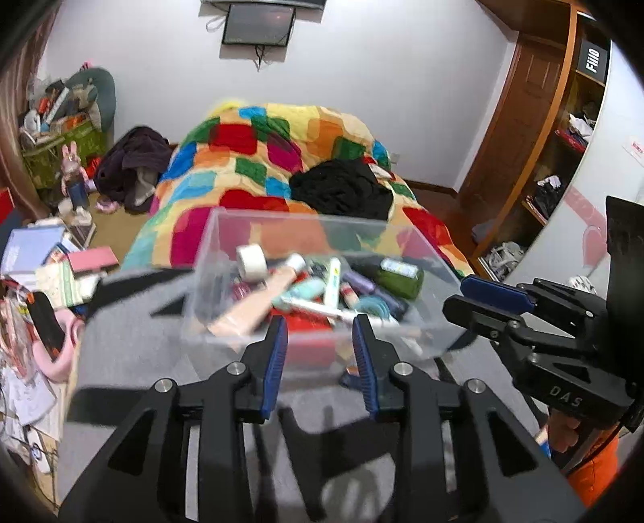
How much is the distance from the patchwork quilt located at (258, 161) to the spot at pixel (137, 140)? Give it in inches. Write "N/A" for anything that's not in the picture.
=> 19.6 in
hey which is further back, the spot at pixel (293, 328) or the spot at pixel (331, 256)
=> The spot at pixel (331, 256)
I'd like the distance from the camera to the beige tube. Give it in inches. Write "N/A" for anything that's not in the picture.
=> 8.5 in
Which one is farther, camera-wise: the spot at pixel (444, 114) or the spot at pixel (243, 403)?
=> The spot at pixel (444, 114)
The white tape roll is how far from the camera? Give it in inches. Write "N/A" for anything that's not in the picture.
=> 10.0 in
